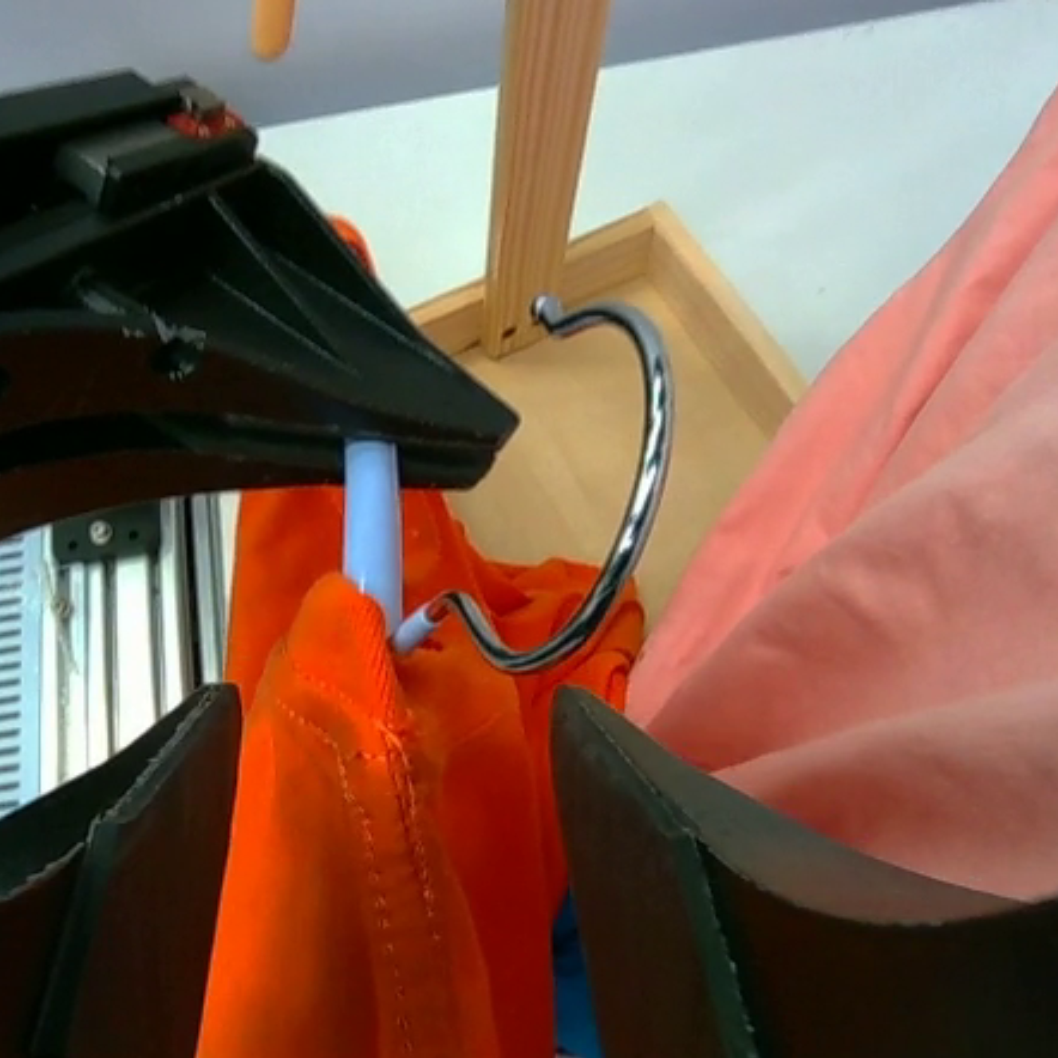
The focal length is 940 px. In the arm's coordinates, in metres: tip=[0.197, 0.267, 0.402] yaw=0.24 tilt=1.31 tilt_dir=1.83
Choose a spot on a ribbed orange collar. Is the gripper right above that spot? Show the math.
Ribbed orange collar: pixel (350, 889)
Where the gripper would land: (393, 707)
Gap right in the picture ≈ -0.007 m
Gap up in the picture ≈ -0.027 m
Picture right, in the arm's axes = (cos(yaw), sin(yaw)) = (cos(0.24), sin(0.24)) = (0.971, 0.238)
Picture up, in the arm's axes = (-sin(yaw), cos(yaw)) = (-0.238, 0.971)
Move = gap right × picture right + gap up × picture up = -0.007 × (0.971, 0.238) + (-0.027) × (-0.238, 0.971) = (0.000, -0.028) m
Target = tip + move = (0.197, 0.267) + (0.000, -0.028) = (0.197, 0.239) m
Length of the move = √(0.000² + (-0.028)²) = 0.028 m
Lined up (within 0.02 m)? 0.028 ≥ 0.02, so no
